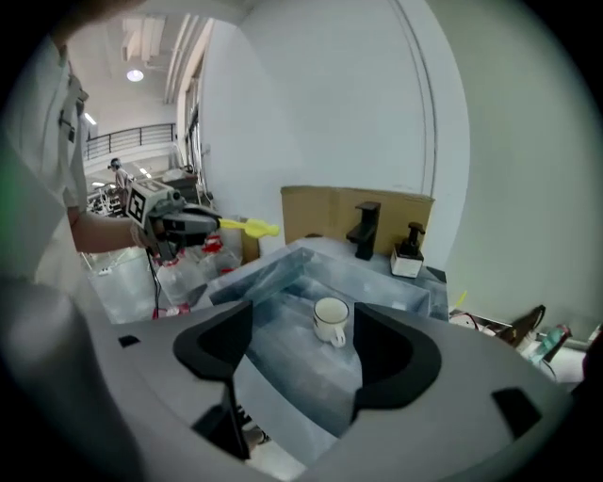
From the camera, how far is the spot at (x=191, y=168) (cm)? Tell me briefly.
The camera sees the spot at (x=191, y=168) at a depth of 168.1 centimeters.
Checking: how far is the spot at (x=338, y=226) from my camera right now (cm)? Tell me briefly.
The estimated depth of the spot at (x=338, y=226) from the camera is 52.7 centimeters.
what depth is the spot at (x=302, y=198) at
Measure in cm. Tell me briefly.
In this image, the depth of the spot at (x=302, y=198) is roughly 60.6 centimeters.
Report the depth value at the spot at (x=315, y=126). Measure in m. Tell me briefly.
The distance between the lens and the spot at (x=315, y=126) is 0.479 meters.
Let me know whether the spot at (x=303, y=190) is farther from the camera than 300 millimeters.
yes
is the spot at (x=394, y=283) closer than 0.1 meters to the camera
no
